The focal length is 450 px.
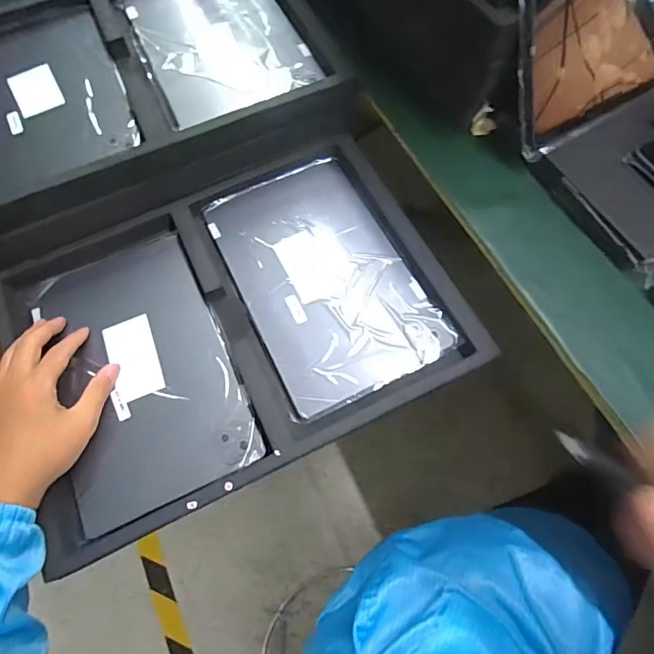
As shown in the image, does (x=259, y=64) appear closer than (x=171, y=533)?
Yes

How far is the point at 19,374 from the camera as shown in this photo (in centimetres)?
37.8

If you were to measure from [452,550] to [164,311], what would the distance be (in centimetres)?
41.1

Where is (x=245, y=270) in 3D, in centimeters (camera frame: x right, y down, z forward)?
(-8.8, -6.1, 47.5)

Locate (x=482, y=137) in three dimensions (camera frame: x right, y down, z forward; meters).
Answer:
(0.154, -0.191, 0.458)

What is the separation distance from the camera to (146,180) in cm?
45.2

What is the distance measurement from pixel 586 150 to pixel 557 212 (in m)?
0.06

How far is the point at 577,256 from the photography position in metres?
0.42

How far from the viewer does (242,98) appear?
0.47 m

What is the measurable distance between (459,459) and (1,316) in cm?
90.5

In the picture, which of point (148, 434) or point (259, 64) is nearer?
point (148, 434)

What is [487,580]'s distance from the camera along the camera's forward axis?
0.49 metres

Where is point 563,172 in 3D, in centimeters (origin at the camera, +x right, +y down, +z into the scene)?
(20.9, -13.9, 41.6)

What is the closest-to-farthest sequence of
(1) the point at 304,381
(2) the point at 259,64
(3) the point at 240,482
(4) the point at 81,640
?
(3) the point at 240,482
(1) the point at 304,381
(2) the point at 259,64
(4) the point at 81,640

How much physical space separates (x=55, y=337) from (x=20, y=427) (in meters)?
0.10

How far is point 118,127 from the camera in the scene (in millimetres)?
447

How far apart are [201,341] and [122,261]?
12.5cm

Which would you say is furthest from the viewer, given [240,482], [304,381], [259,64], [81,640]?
[81,640]

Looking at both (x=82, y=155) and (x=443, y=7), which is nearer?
(x=443, y=7)

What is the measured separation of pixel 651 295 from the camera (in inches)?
15.88

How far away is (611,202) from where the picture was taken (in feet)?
1.34

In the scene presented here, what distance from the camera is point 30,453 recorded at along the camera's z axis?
1.180ft

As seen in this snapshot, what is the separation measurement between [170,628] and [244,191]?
94.1cm
